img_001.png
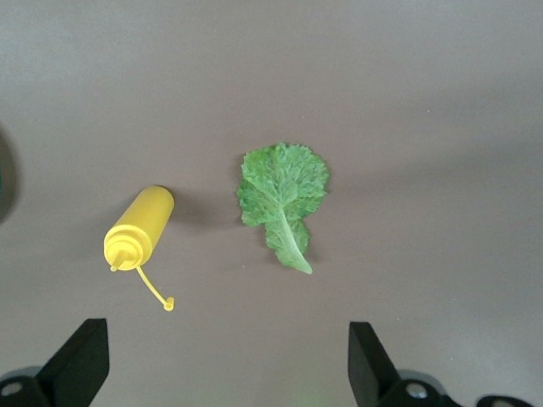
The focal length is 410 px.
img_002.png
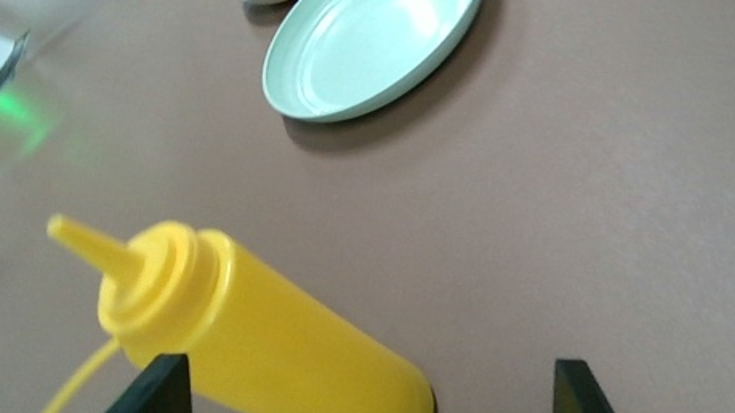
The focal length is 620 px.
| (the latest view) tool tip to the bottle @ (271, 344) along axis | 30 mm. |
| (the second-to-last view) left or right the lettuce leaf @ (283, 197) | Right. |
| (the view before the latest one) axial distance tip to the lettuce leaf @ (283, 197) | 352 mm. |
